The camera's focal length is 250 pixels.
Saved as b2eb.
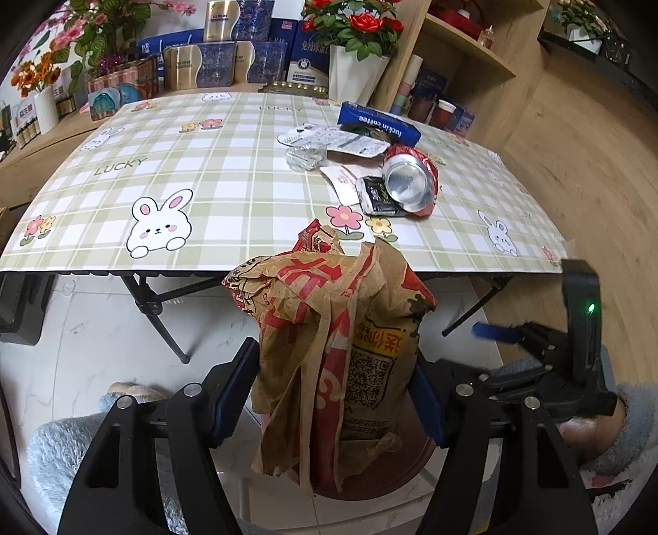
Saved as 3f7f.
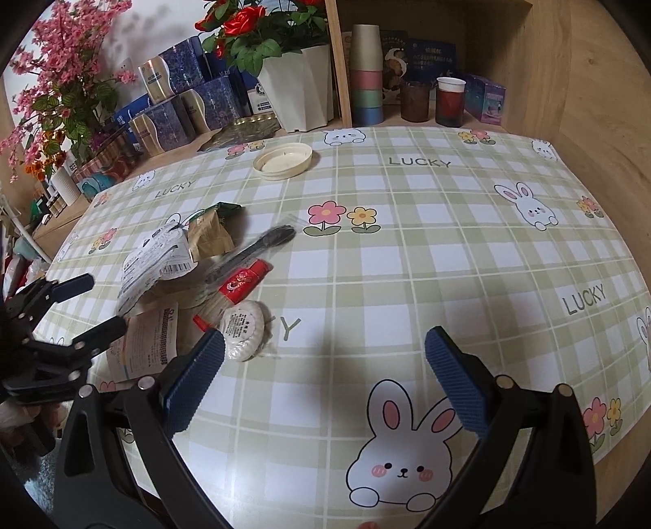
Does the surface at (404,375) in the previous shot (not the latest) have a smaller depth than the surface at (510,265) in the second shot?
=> yes
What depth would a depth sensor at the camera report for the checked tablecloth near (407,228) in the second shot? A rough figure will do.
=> ~242 millimetres
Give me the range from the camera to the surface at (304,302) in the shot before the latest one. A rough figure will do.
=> ~96 millimetres
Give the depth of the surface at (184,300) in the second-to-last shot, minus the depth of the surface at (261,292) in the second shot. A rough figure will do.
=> 457 millimetres
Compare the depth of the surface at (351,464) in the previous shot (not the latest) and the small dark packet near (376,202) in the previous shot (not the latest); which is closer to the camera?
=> the surface at (351,464) in the previous shot (not the latest)
